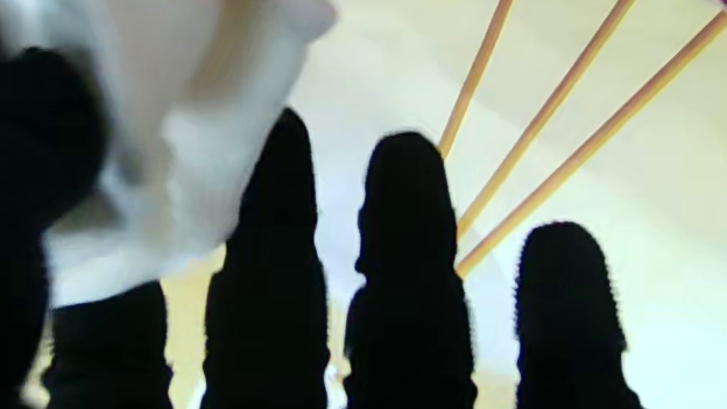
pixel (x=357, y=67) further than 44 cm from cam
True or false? true
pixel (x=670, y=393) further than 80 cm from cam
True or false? false
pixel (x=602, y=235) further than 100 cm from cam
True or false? false
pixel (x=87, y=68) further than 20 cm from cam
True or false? false
